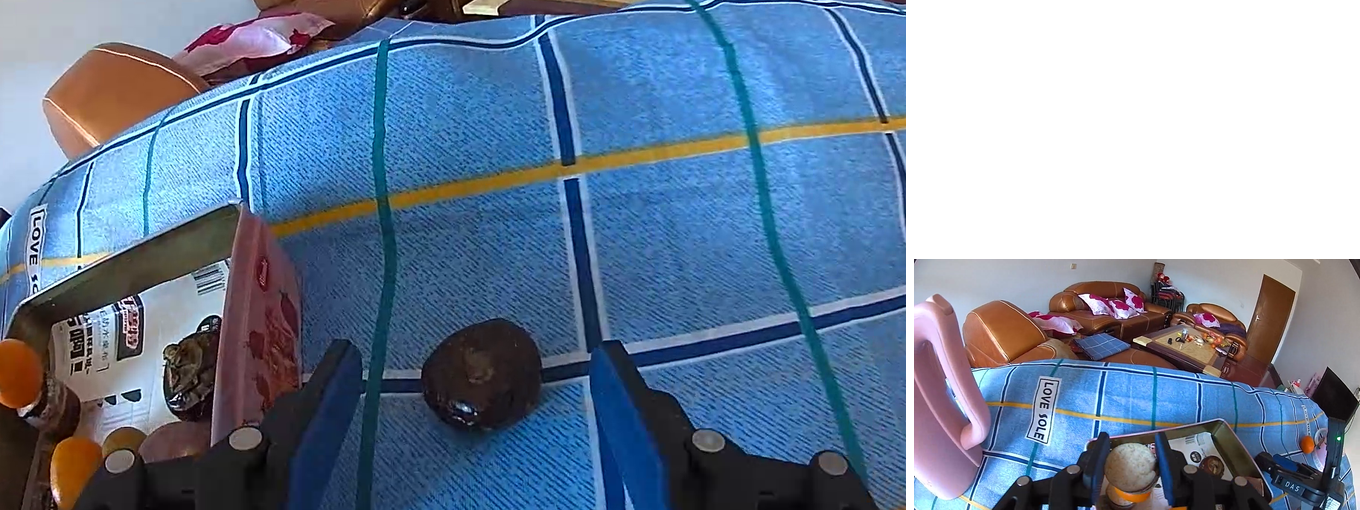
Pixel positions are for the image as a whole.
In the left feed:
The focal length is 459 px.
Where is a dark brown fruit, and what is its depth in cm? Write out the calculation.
Location: (480, 374)
Opposite edges: (420, 382), (541, 368)
Size in the image = √((541 − 420)² + (382 − 368)²) = 122 px
Actual size ≈ 3.7 cm
Depth = focal length × actual size ÷ size in the image = 459 × 3.7 ÷ 122 = 13.9 cm
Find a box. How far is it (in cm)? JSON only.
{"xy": [258, 312], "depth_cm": 14.9}
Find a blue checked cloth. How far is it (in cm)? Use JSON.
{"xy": [691, 238], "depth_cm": 16.2}
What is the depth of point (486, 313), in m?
0.166
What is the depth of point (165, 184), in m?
0.217
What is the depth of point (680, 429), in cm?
7.5
